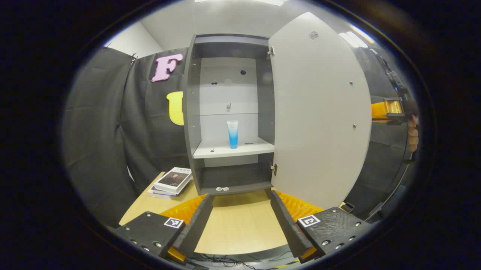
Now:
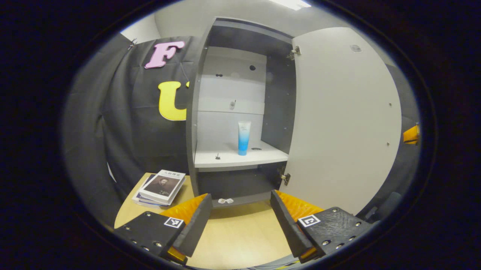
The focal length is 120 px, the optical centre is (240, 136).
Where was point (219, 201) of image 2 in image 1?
[217, 189]
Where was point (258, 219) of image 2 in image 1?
[254, 209]
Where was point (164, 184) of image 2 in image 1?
[175, 178]
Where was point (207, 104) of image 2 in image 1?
[207, 109]
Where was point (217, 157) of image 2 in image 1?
[212, 150]
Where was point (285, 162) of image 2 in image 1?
[273, 154]
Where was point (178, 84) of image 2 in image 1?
[182, 93]
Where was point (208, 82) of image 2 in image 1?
[205, 90]
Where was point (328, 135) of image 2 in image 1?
[299, 125]
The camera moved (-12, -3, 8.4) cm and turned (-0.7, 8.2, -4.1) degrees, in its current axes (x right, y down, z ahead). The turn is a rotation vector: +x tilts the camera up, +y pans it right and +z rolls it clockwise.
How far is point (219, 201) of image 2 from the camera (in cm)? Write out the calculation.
Same point in image 1: (217, 189)
Lens distortion: too large to triangulate
Depth: about 42.5 cm
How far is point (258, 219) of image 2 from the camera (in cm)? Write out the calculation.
Same point in image 1: (254, 209)
Lens distortion: too large to triangulate
Depth: about 44.7 cm
